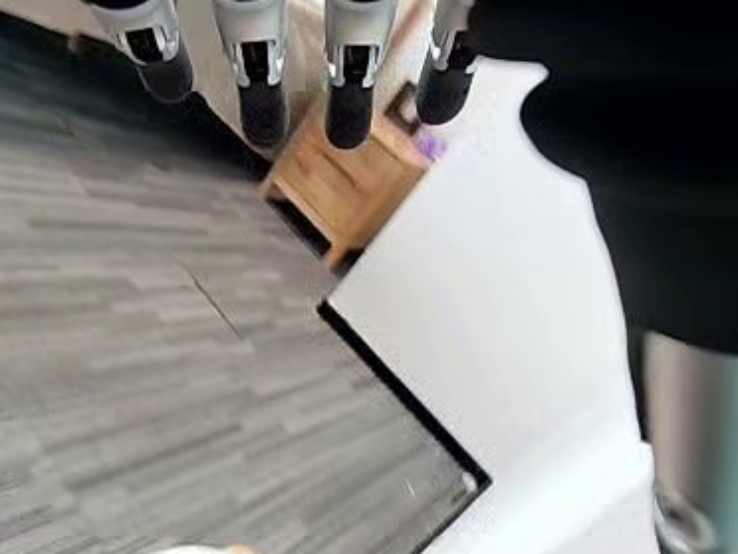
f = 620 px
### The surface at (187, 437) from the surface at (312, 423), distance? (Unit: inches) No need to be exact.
Around 13 inches, point to point.

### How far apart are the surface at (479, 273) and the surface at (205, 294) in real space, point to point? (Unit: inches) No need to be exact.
The distance is about 25 inches.

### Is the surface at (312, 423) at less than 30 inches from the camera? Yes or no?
No

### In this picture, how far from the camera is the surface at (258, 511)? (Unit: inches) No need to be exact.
The depth is 40 inches.

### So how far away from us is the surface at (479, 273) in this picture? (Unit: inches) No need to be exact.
Somewhere near 56 inches.

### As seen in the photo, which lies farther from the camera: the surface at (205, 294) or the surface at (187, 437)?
The surface at (205, 294) is farther.

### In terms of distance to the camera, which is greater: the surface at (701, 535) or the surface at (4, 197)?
The more distant is the surface at (4, 197).

